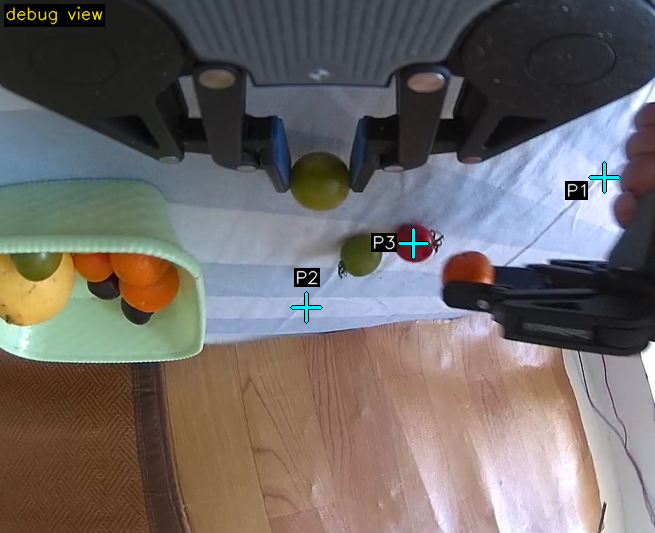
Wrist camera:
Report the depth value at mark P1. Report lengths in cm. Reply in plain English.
It's about 25.0 cm away.

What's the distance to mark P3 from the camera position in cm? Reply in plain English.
The camera is 24.3 cm from mark P3.

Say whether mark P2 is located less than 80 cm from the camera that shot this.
Yes

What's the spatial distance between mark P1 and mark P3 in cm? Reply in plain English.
I'd say 21.2 cm.

